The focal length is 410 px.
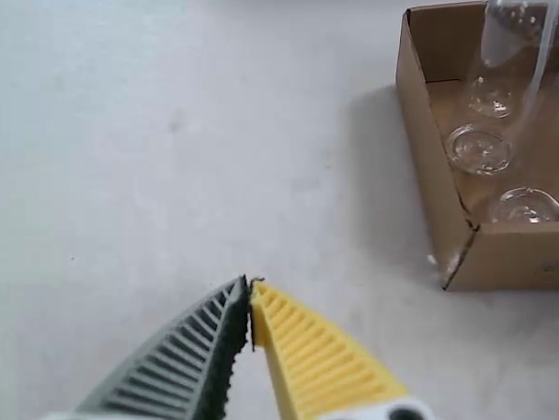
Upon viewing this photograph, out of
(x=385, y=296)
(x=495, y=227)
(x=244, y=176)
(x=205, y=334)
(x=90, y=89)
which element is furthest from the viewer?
(x=90, y=89)

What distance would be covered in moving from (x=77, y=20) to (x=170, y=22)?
9.3 cm

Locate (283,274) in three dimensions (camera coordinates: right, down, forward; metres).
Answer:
(0.002, 0.032, 0.209)

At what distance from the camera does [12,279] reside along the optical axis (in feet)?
0.74

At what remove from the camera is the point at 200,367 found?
0.305 feet

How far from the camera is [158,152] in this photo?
0.883 ft

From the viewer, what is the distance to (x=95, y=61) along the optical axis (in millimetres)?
338

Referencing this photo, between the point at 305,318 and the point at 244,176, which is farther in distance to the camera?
the point at 244,176

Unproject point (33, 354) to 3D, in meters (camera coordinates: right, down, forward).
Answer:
(-0.118, 0.069, 0.198)

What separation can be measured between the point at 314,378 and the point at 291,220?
5.44 inches

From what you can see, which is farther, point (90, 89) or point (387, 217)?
point (90, 89)

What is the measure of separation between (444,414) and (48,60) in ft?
1.24

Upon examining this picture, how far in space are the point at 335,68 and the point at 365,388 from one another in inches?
10.02

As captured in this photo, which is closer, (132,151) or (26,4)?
(132,151)

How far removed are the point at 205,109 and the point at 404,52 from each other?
13.5 centimetres

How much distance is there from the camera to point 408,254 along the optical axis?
0.21m

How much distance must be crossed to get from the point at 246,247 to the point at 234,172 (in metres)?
0.05

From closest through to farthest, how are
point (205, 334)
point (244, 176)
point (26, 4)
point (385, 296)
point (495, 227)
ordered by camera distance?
point (205, 334), point (495, 227), point (385, 296), point (244, 176), point (26, 4)

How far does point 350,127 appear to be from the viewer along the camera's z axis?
26.4 centimetres

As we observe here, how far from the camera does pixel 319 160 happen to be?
25.1 centimetres

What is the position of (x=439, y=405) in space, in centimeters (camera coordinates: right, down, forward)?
(6.4, 7.8, 16.8)

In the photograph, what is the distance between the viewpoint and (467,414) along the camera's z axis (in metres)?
0.17

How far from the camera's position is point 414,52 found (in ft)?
0.73
